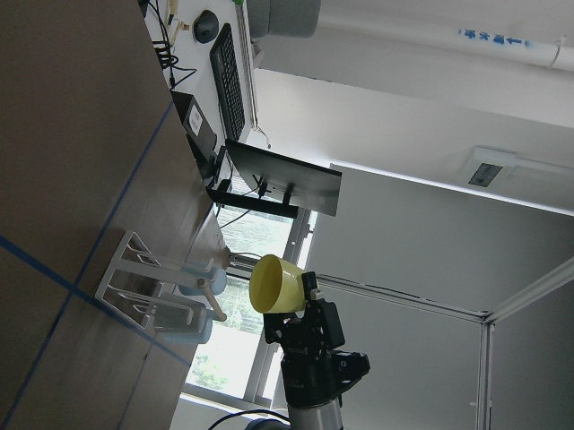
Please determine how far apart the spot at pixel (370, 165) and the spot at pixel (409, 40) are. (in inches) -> 34.0 in
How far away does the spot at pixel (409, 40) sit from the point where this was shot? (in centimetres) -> 232.5 cm
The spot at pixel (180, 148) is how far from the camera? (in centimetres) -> 90.4 cm
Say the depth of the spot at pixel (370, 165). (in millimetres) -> 2914 mm
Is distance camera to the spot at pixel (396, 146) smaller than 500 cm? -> yes
